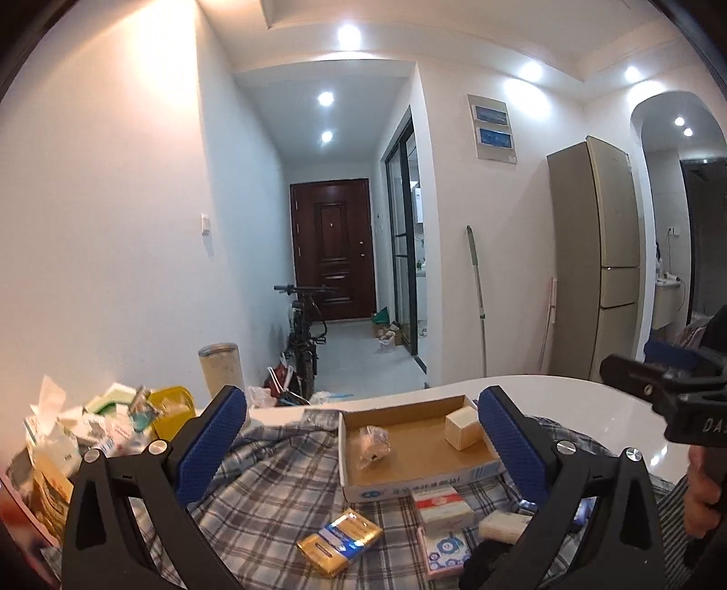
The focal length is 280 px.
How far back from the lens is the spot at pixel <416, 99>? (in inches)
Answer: 60 inches.
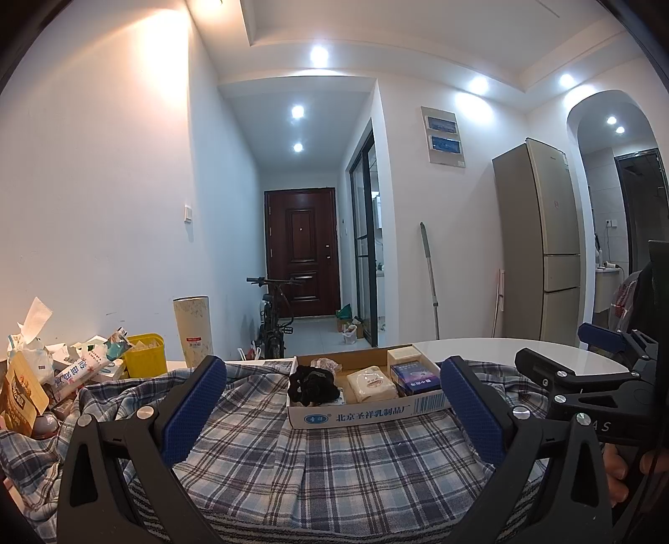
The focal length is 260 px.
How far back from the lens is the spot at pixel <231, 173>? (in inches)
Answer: 83 inches.
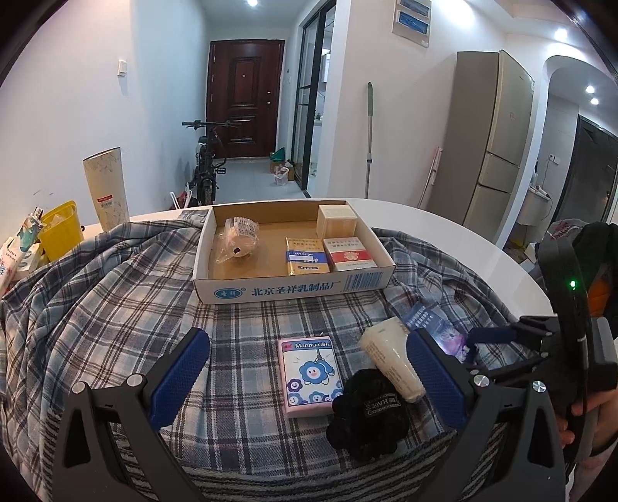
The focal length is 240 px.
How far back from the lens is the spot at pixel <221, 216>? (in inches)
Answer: 15 inches.
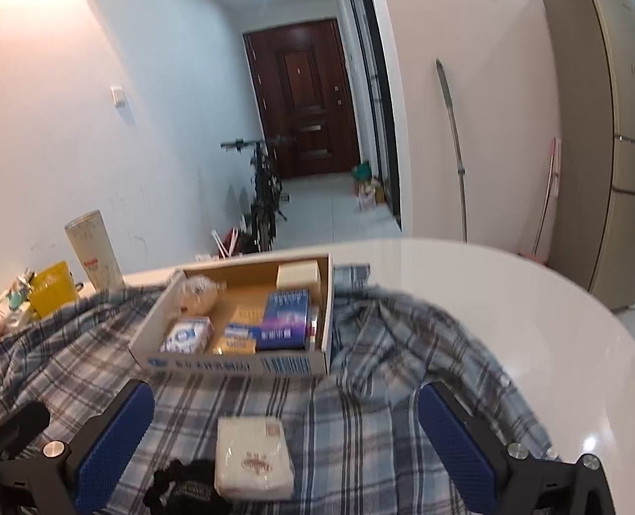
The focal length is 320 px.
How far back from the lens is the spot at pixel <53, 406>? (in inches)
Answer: 11 inches.
